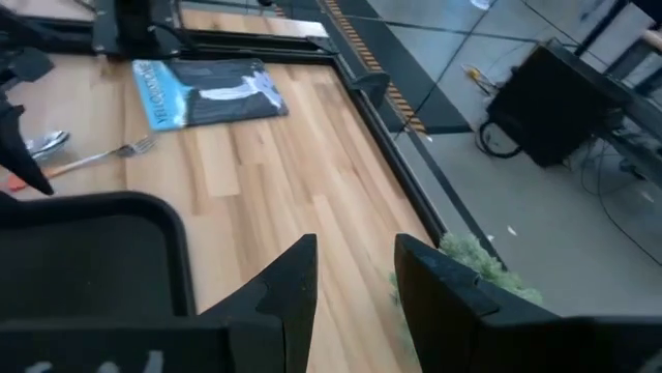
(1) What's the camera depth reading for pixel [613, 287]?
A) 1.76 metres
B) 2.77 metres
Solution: A)
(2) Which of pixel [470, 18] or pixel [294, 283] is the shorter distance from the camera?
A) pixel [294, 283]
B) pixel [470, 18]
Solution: A)
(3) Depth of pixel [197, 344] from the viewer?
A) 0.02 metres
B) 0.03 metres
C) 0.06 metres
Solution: B)
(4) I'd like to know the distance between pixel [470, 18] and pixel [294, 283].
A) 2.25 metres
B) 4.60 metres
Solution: B)
